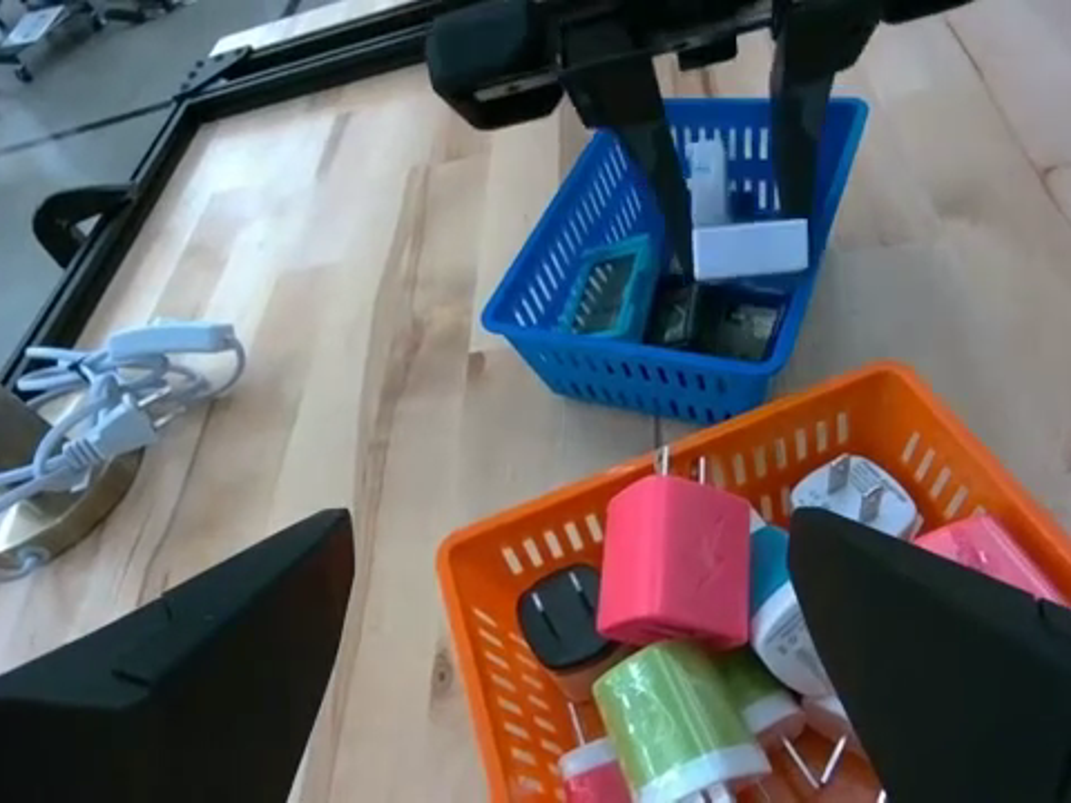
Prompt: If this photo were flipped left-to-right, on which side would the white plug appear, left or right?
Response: left

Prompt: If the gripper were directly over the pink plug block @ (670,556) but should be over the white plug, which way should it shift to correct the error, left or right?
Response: right

